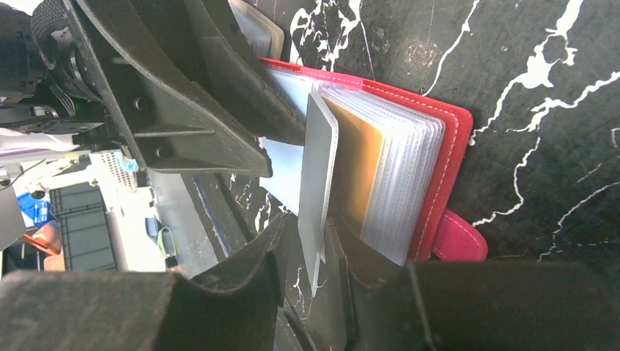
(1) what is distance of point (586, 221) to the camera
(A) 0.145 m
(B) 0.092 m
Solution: (B)
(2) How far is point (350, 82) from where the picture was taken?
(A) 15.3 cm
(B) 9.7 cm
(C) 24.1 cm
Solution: (A)
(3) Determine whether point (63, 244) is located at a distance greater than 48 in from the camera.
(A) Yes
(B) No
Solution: (A)
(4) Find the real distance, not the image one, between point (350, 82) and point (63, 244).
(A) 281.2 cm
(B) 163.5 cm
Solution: (A)
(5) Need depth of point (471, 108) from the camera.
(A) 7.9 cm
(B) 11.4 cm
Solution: (B)
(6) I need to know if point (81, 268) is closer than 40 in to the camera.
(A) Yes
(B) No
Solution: (B)
